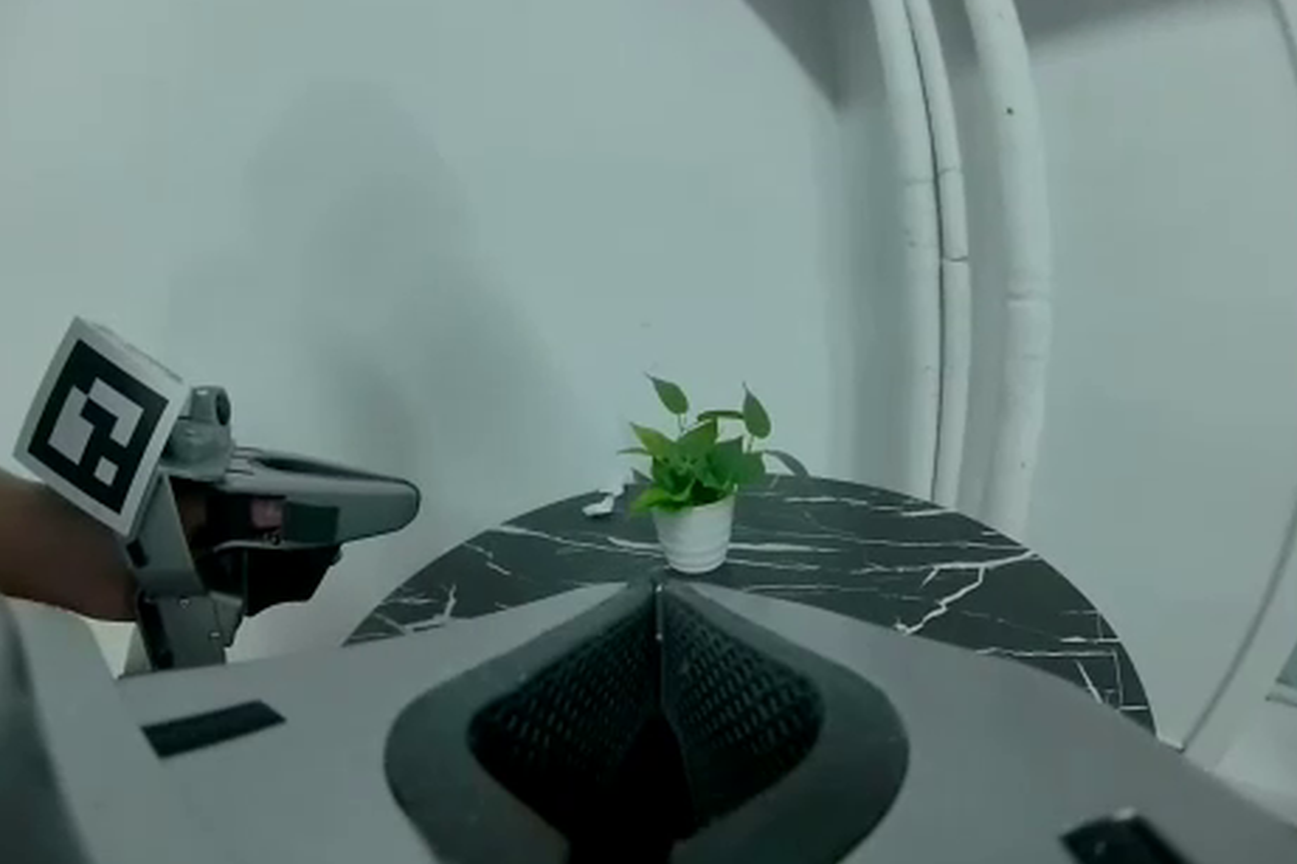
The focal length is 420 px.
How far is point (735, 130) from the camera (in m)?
0.83
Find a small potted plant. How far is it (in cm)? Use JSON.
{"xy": [699, 471], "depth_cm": 46.6}
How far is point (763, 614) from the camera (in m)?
0.09
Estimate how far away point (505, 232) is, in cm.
62.5
